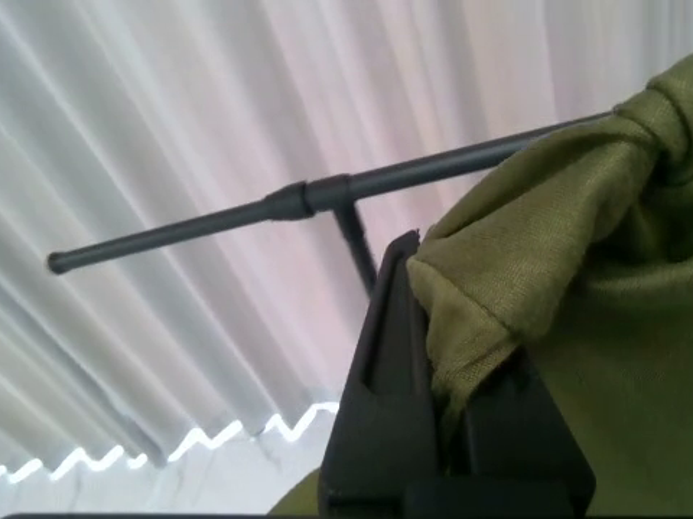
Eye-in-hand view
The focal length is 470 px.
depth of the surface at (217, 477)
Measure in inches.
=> 63.5 in
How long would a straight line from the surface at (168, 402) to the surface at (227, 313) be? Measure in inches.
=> 19.8 in
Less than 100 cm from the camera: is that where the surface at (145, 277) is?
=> No
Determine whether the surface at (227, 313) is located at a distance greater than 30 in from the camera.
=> Yes
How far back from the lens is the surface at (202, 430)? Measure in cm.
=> 175.2 cm
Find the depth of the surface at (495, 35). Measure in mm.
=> 906 mm
